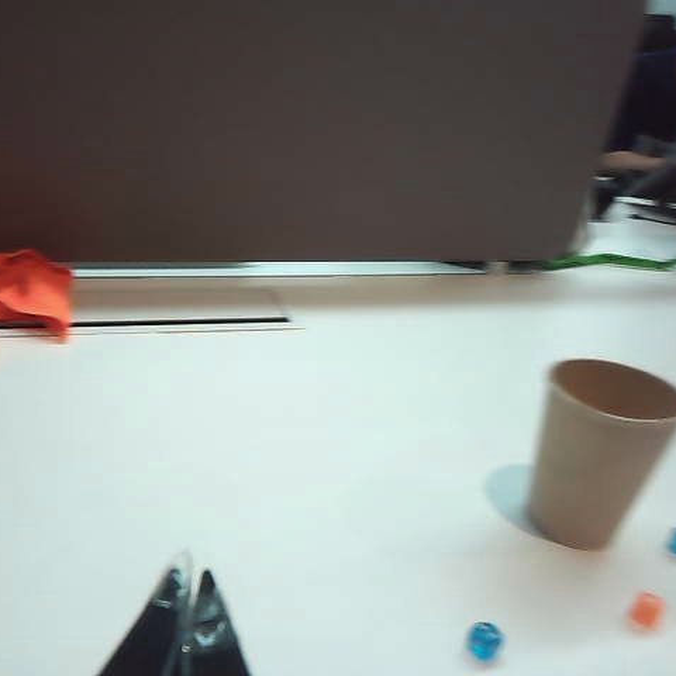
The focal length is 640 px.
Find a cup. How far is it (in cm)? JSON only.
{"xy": [604, 452], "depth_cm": 33.5}
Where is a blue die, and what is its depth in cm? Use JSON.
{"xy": [485, 640], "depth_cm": 29.3}
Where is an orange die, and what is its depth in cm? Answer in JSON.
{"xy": [644, 611], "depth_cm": 31.8}
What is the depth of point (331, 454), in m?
0.437
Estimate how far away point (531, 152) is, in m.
0.746
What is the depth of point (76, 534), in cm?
35.1
